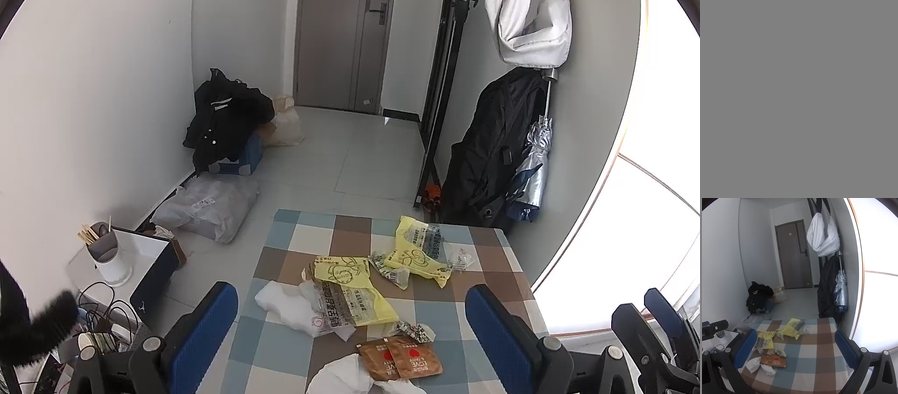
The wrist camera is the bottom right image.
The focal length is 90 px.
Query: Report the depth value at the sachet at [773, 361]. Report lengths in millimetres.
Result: 252 mm.
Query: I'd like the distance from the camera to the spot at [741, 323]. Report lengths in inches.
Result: Roughly 40.0 in from the viewpoint.
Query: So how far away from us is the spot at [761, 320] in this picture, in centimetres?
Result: Approximately 52.5 cm.
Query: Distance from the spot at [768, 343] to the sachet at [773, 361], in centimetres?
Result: My estimate is 8.8 cm.
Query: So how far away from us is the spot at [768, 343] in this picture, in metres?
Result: Looks like 0.326 m.
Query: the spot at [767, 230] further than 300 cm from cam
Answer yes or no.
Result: no
